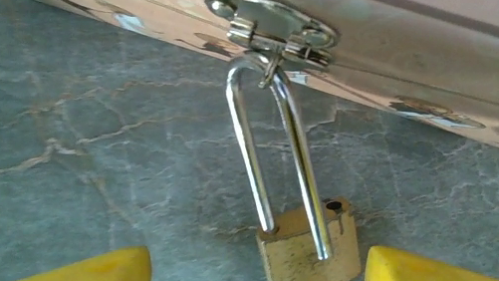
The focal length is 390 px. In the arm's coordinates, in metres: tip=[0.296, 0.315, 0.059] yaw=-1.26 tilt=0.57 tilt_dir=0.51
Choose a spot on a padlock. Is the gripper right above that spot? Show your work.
Padlock: at (290, 251)
Where the gripper would land: (268, 247)
Error right in the picture ≈ 0.006 m
Error up in the picture ≈ -0.002 m
Picture right, in the arm's axes = (cos(yaw), sin(yaw)) = (cos(-1.26), sin(-1.26)) = (0.306, -0.952)
Picture up, in the arm's axes = (-sin(yaw), cos(yaw)) = (0.952, 0.306)
Move = error right · picture right + error up · picture up = 0.006 · (0.306, -0.952) + (-0.002) · (0.952, 0.306) = (0.000, -0.006) m
Goal = tip + move = (0.296, 0.315) + (0.000, -0.006) = (0.296, 0.309) m
Length of the move = √(0.000² + (-0.006)²) = 0.006 m
Lined up (within 0.02 m)? 0.006 < 0.02, so yes
